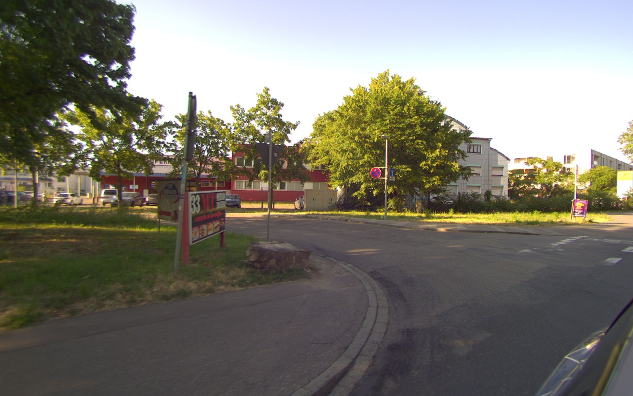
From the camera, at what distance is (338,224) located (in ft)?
53.0

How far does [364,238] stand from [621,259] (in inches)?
258

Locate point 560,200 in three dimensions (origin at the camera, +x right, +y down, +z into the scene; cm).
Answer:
(2309, 60, 3039)

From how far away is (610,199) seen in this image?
104 ft

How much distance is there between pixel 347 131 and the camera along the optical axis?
2370 cm

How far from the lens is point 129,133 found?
987 inches

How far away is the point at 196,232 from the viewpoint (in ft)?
20.0

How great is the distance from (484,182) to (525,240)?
153 ft

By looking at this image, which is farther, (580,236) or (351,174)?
(351,174)

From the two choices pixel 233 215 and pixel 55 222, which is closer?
pixel 55 222

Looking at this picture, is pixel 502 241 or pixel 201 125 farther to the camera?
pixel 201 125

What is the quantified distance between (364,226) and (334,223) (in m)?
1.76

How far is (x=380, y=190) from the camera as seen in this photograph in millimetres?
27905

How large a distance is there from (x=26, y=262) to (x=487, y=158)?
190 feet

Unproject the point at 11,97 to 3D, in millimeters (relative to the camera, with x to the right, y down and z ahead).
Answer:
(-7554, -2334, 8215)

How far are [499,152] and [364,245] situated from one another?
52583 mm

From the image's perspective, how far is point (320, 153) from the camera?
38131 mm

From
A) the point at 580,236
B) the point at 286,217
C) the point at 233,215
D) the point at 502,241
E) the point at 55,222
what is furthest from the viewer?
the point at 233,215

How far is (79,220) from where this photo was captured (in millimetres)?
12201

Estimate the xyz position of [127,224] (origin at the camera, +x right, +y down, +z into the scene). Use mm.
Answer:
(-7163, 1141, 12703)

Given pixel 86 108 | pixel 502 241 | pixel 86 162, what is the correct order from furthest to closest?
pixel 86 162
pixel 502 241
pixel 86 108

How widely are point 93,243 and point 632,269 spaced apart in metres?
11.7

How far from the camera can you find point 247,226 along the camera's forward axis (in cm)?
1555
